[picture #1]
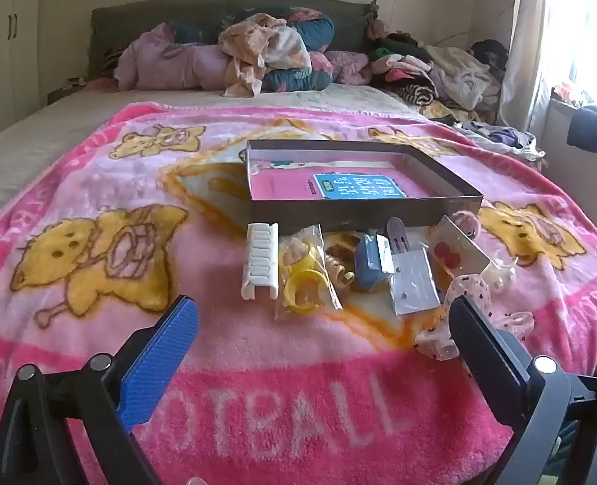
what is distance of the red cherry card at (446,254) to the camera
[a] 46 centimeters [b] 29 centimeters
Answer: b
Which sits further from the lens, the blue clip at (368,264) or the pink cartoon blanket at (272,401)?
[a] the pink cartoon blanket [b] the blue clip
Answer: b
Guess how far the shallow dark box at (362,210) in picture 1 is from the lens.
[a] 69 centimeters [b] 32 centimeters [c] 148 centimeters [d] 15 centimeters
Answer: b
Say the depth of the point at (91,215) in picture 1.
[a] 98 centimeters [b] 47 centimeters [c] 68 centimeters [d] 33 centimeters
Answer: d
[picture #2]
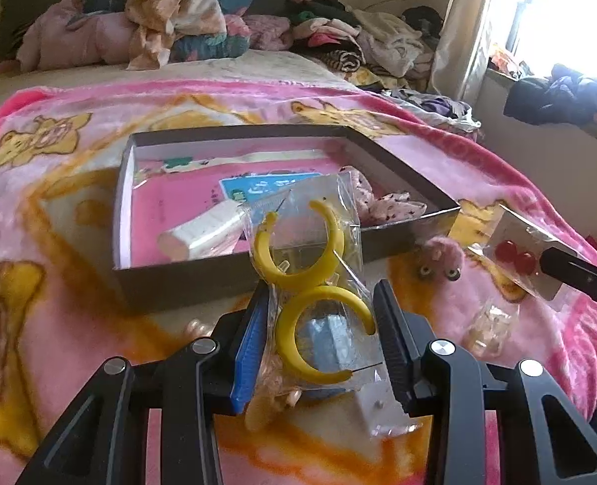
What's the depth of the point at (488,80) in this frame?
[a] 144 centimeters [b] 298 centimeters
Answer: a
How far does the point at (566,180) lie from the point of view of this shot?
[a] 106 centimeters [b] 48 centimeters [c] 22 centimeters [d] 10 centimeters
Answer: a
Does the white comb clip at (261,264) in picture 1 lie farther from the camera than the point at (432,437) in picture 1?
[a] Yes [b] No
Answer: a
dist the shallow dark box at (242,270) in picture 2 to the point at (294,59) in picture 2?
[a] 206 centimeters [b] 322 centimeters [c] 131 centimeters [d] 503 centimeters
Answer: c
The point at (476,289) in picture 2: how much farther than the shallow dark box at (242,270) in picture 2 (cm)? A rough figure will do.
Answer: 5 centimeters
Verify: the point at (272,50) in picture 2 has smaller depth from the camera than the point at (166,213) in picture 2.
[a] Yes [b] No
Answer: b
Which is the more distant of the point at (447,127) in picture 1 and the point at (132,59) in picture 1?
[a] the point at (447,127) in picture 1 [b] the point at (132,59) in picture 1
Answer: b
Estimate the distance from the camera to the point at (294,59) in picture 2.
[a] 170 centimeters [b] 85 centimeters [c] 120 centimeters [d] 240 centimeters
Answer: c
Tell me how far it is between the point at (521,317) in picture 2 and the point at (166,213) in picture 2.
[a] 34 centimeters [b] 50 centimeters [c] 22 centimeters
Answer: a
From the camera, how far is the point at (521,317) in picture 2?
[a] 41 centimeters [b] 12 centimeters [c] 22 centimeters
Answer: c
